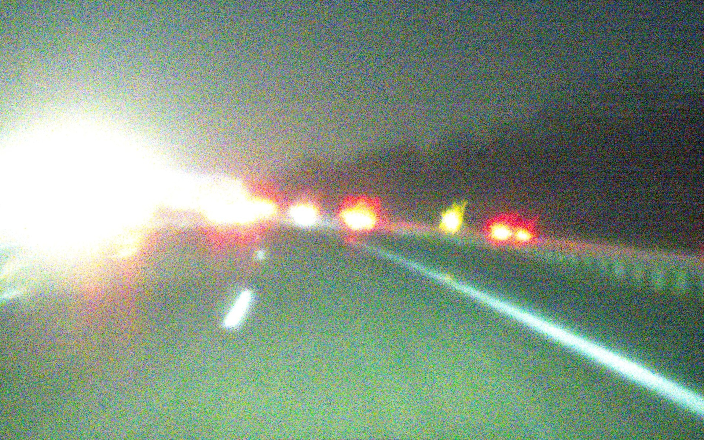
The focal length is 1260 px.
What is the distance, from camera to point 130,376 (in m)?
10.9

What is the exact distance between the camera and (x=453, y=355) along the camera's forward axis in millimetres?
12794

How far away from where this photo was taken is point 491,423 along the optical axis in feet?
28.2

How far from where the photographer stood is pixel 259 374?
11205 mm

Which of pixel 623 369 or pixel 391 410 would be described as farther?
pixel 623 369

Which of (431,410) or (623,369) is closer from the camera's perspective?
(431,410)

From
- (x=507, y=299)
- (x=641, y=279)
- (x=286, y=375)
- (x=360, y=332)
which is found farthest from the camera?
(x=641, y=279)

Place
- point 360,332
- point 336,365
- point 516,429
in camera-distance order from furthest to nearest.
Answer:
1. point 360,332
2. point 336,365
3. point 516,429

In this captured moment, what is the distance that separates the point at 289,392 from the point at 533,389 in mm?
1973

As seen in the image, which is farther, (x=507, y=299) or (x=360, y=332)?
(x=507, y=299)

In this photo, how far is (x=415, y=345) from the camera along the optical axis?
13.3 meters

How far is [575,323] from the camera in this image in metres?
15.4

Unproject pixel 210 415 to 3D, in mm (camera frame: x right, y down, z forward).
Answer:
(-988, 1414, 8939)

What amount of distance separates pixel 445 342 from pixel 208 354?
8.56 ft

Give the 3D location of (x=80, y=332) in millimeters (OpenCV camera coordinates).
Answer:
(-3002, 1296, 13994)

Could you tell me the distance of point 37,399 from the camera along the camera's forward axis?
32.0 feet

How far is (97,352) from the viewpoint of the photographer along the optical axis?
1280 cm

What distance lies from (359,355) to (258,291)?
27.3ft

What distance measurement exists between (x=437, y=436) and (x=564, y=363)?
159 inches

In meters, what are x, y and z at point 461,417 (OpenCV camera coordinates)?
(0.81, 1.44, 9.01)

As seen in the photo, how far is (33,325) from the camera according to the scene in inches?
593

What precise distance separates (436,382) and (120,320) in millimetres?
6108

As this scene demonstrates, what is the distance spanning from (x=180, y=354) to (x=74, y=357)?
1075mm
